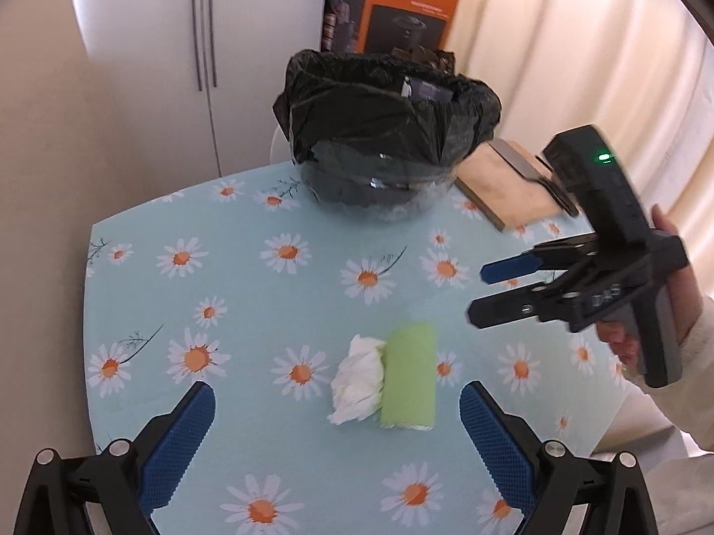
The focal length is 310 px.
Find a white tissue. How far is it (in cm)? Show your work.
Position in the image: (357, 387)
Opposite edges: (353, 419), (361, 337)
Size in the image = sqrt((361 - 353)^2 + (419 - 337)^2) = 82 px
Physical size ≈ 6.6 cm
Depth = focal length * physical size / size in the image = 310 * 6.6 / 82 = 25.0 cm
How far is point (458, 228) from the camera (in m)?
0.41
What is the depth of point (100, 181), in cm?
48.0
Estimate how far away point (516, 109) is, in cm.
80.7
